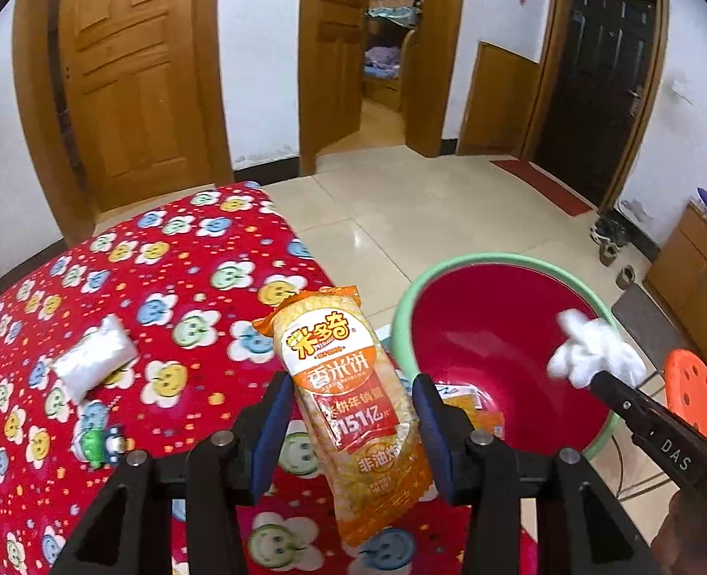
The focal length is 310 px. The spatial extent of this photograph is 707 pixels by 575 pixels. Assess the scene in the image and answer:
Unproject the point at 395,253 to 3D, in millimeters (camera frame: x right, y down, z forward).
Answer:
(162, -131, 1173)

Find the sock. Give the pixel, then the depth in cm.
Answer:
(589, 350), 15.3 cm

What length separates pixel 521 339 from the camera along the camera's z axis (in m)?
0.36

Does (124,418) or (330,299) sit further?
(124,418)

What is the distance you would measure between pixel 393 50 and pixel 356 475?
4220 millimetres

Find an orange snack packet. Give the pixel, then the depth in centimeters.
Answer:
(340,370), 10.7 centimeters

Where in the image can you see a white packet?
(94, 355)

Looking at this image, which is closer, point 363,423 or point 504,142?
point 363,423

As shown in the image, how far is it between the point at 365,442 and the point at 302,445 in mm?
78

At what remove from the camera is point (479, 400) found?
1.360 ft

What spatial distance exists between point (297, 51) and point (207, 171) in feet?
2.56

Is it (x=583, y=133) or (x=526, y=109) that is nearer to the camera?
(x=583, y=133)

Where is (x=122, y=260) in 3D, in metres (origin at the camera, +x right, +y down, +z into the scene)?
(-0.248, -0.032, 0.259)

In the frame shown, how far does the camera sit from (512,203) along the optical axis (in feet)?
5.07

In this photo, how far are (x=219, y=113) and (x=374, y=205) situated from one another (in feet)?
2.81

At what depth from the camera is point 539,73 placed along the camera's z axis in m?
1.61

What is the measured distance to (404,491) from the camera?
0.09 metres

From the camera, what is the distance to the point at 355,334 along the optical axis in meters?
0.12

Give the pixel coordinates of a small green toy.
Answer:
[102, 442]

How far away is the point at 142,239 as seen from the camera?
0.28 meters

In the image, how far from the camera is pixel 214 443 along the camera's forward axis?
0.07 m
